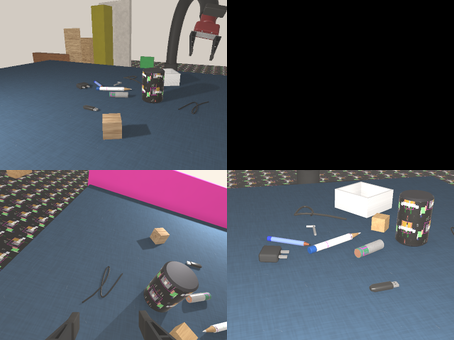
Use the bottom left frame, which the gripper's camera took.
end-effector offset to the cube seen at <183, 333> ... 146 mm to the right / 85 mm down / 114 mm forward
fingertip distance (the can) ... 156 mm
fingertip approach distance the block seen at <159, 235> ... 330 mm
